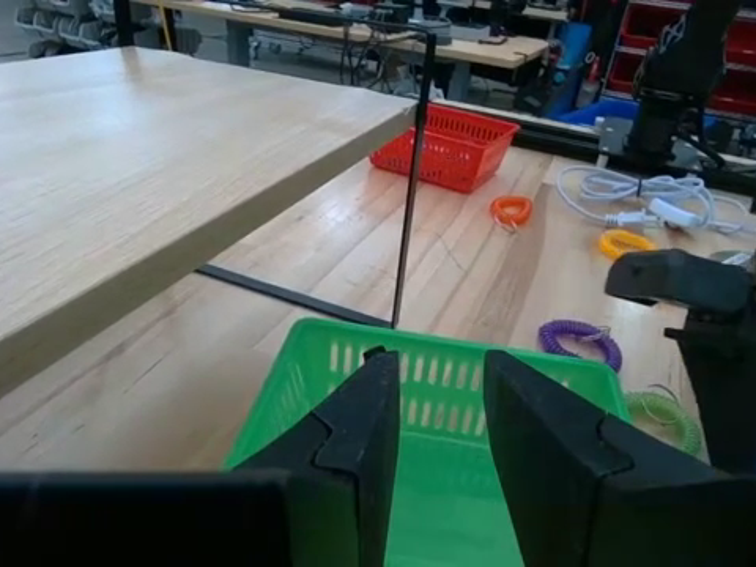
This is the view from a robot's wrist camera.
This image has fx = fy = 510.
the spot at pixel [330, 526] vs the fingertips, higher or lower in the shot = lower
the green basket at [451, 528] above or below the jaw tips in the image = below
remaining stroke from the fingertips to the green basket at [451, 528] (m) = 0.083
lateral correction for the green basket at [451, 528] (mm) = right by 14
